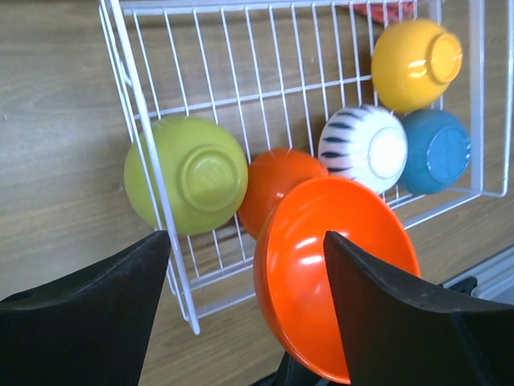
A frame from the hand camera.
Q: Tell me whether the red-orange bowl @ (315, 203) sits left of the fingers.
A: no
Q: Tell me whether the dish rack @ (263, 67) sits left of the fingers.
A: no
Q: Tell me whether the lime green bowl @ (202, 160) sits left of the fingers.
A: yes
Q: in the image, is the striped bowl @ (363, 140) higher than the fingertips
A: yes
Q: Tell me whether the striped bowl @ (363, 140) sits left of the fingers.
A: no
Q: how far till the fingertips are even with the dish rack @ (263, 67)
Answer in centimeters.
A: 27.1 cm
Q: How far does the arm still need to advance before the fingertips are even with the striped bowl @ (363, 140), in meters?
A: 0.176 m
